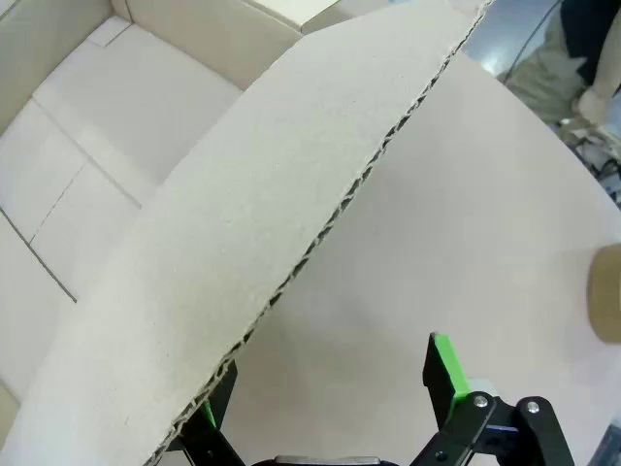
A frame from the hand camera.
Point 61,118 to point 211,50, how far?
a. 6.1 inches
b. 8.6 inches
a.
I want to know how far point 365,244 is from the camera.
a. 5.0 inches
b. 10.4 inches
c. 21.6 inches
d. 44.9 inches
b.
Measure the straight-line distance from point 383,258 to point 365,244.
0.7 inches
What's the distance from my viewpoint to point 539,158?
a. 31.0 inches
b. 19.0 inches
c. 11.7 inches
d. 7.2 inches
c.
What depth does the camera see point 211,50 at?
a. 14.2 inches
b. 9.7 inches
b.
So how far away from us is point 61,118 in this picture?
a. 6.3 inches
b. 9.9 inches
b.
